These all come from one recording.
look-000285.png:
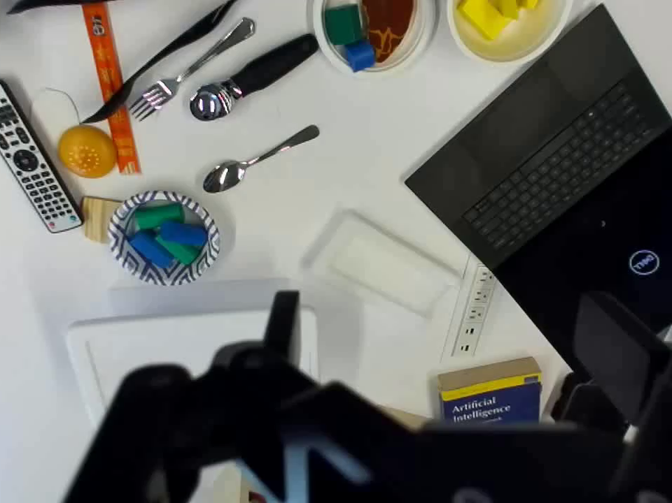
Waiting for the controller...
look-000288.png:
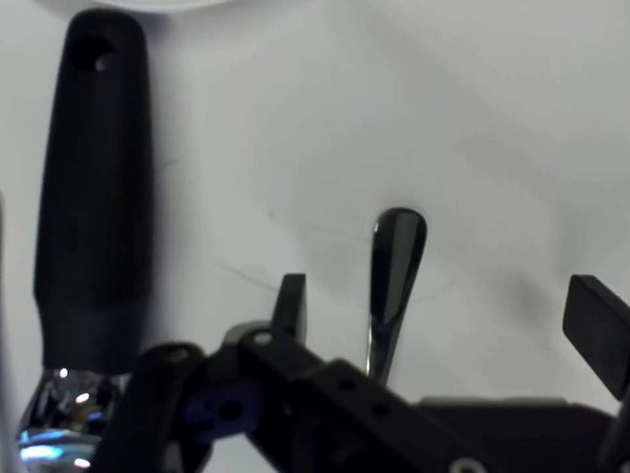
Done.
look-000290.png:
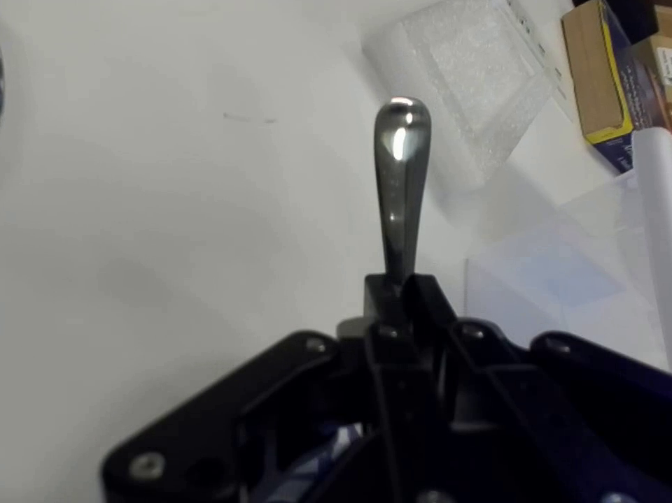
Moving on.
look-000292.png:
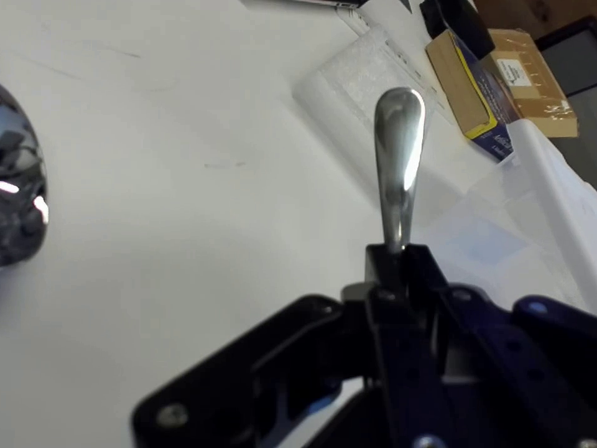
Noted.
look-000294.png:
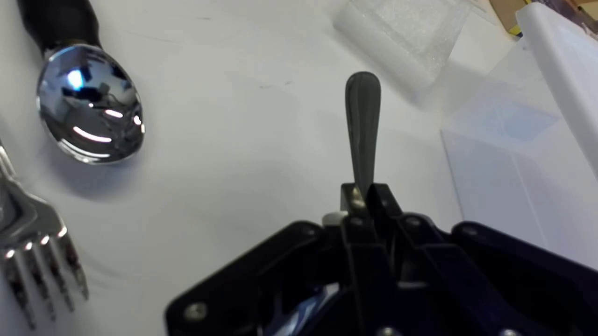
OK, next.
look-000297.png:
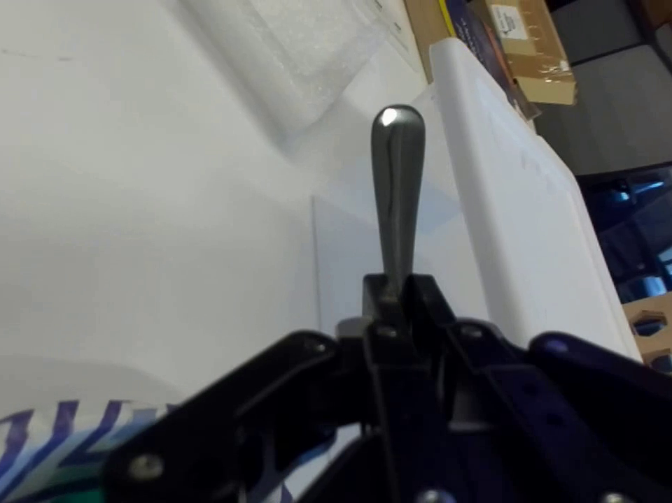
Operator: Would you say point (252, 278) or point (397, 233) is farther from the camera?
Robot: point (252, 278)
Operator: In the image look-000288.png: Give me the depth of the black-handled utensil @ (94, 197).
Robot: 6.0 inches
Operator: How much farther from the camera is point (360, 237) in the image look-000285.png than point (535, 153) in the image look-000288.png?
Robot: 24.4 inches
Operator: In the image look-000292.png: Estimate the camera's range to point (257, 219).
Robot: 10.3 inches
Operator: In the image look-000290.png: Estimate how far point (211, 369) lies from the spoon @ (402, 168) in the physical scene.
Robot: 4.0 inches
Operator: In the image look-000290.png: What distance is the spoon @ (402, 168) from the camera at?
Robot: 6.9 inches
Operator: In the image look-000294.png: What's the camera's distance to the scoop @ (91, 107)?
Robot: 6.6 inches
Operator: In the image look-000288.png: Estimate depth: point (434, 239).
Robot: 6.9 inches
